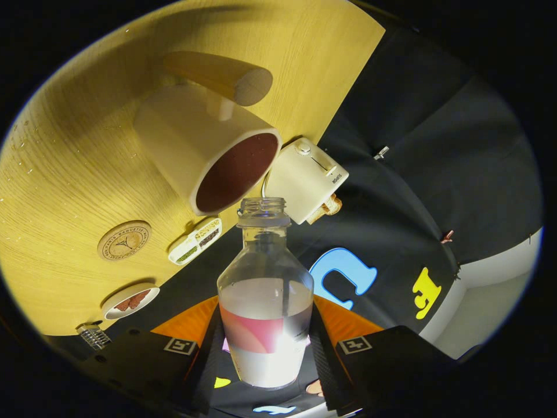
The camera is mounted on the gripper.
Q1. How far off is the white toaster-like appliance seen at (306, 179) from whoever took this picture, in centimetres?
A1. 41.8 centimetres.

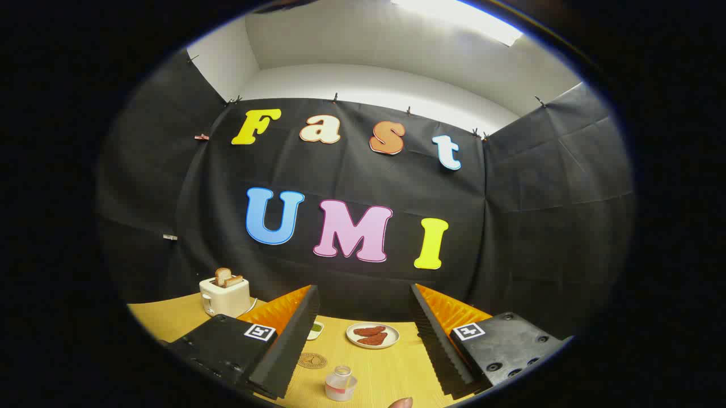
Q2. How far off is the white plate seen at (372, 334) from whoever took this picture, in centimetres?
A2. 53.1 centimetres.

